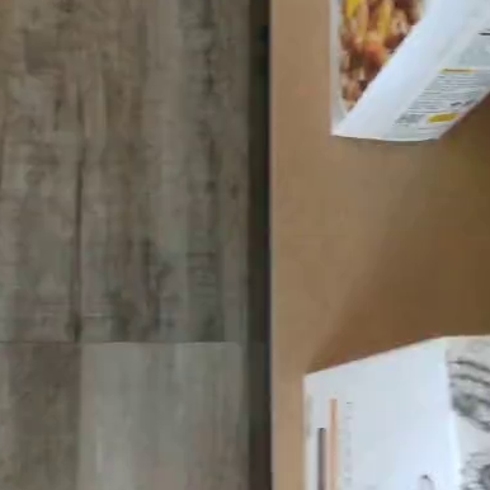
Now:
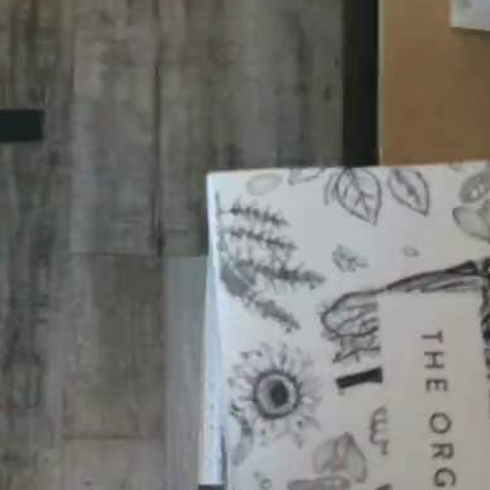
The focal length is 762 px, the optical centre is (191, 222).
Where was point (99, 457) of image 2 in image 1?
out of view
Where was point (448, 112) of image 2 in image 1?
[331, 209]
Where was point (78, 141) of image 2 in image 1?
[2, 235]
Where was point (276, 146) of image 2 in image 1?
[187, 240]
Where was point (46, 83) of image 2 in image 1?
out of view
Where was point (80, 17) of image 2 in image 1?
[9, 123]
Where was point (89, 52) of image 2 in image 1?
[17, 154]
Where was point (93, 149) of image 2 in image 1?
[16, 242]
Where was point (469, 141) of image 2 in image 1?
[349, 235]
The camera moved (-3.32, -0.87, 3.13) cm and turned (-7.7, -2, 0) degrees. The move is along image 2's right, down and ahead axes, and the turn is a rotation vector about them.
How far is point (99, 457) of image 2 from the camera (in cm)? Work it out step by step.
Match in image 1: out of view, so can't triangulate
Depth by eye ≈ 40.3 cm
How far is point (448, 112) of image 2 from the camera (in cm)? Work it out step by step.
Match in image 1: (331, 209)
Lens distortion: small
Corrected for the turn = (331, 209) rotated by (7.7, 2, 0) degrees = (361, 105)
Shift in x = 361 - 448 = -87 px
Pixels from centre = 361 - 191 = 170 px
Depth = (focal length * move right - pixels from centre * move ahead) / shift = (762 * (-3.32) - 170 * 3.13) / (-87) = (-2529.84 - 532.1) / (-87) = -3061.94 / (-87) = 35.2 cm
